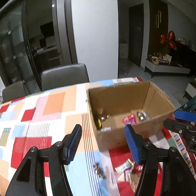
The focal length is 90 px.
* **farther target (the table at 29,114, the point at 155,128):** The table at 29,114
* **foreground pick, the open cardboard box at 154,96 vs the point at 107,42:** The open cardboard box at 154,96
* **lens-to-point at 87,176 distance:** 20.7 centimeters
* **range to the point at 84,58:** 121.7 centimeters
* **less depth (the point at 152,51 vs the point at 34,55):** The point at 152,51
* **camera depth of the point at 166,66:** 180.3 centimeters
